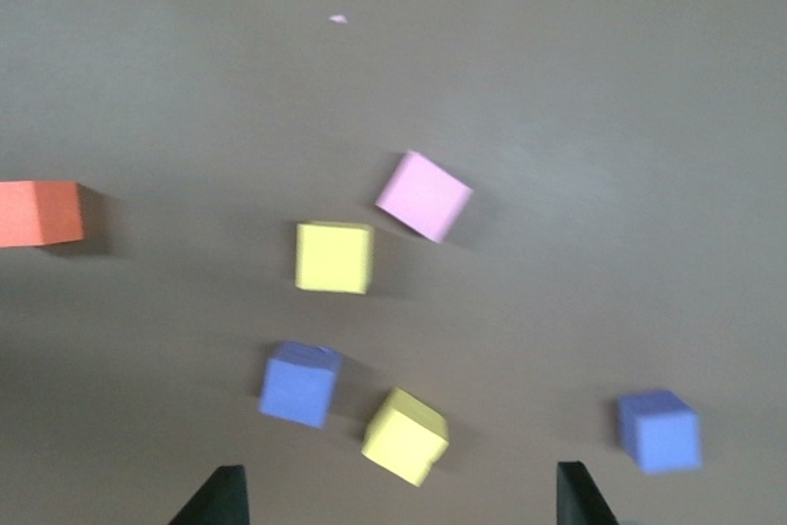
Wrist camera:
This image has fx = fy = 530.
> how far forward must the claw go to be level with the blue-purple block at pixel [659, 429]
[centimetres] Return JSON.
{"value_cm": 34.1}
> how far forward must the claw go to be level with the yellow cube at pixel [333, 252]
[centimetres] Return JSON.
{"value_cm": 33.0}
> how far forward must the claw go to be level with the purple block at pixel [424, 197]
[centimetres] Return JSON.
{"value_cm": 33.1}
> In the eye-in-hand camera, how far vertically is the purple block at pixel [424, 197] from the gripper's approach line in centimetres? Return JSON. Count up as positive.
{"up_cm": 9.5}
